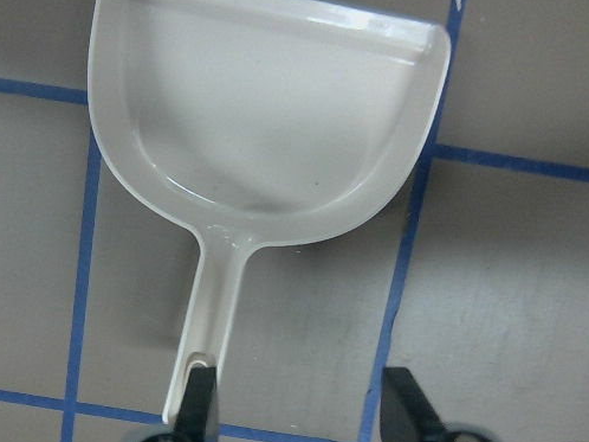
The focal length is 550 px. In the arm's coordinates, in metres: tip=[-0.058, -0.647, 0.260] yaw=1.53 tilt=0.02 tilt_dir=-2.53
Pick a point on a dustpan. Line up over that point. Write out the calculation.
Dustpan: pixel (261, 116)
Going straight down, the gripper lands at: (290, 244)
Gap right in the picture ≈ -0.019 m
Gap up in the picture ≈ 0.093 m
Picture right, in the arm's axes = (cos(yaw), sin(yaw)) = (cos(1.53), sin(1.53)) = (0.041, 0.999)
Picture up, in the arm's axes = (-sin(yaw), cos(yaw)) = (-0.999, 0.041)
Move = gap right · picture right + gap up · picture up = -0.019 · (0.041, 0.999) + 0.093 · (-0.999, 0.041) = (-0.094, -0.015) m
New position = tip + move = (-0.058, -0.647) + (-0.094, -0.015) = (-0.152, -0.662) m
Distance to move = √((-0.094)² + (-0.015)²) = 0.095 m
Lined up before moving (within 0.02 m)? 0.095 ≥ 0.02, so no
